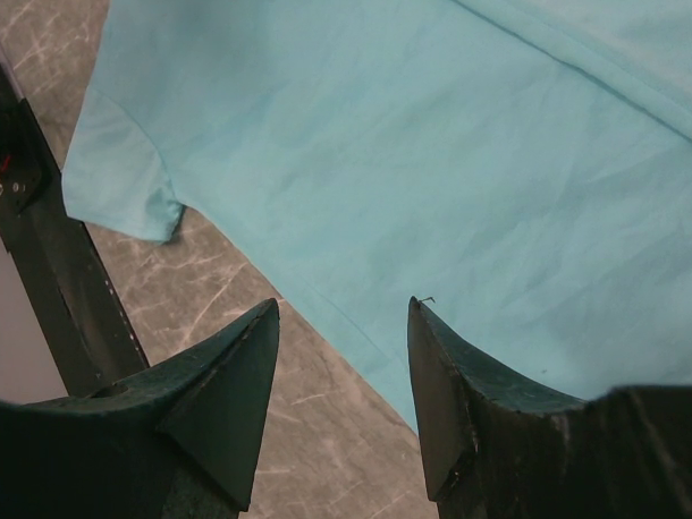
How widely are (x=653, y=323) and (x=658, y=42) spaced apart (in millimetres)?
149

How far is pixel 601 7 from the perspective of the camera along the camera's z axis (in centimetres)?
24.0

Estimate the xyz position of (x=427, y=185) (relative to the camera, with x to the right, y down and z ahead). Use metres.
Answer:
(0.053, -0.048, 0.289)

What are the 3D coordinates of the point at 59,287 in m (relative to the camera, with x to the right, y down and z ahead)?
(-0.304, 0.029, 0.478)

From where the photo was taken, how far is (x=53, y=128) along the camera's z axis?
1.630 feet

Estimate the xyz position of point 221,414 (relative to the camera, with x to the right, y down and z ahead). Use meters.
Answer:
(-0.024, 0.031, 0.089)

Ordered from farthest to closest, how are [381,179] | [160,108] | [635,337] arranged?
1. [160,108]
2. [381,179]
3. [635,337]

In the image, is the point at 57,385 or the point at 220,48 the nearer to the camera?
the point at 220,48

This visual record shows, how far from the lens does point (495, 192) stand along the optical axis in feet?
0.882

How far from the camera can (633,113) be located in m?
0.234

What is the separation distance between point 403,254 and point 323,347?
0.091m

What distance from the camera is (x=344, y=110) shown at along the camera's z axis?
1.039 ft

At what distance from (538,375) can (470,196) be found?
0.114 m

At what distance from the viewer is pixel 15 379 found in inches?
20.67

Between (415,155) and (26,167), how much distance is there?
1.495 feet

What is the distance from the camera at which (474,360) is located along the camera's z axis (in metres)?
0.092

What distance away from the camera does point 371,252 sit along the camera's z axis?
308 millimetres

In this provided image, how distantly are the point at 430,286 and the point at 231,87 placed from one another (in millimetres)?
231

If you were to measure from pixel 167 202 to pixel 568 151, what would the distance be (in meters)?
0.315

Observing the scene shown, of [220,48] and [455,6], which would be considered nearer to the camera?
[455,6]

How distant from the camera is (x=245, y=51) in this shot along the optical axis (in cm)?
36.1

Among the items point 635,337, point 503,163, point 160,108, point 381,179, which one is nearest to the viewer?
point 635,337

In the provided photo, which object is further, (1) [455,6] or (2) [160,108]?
(2) [160,108]
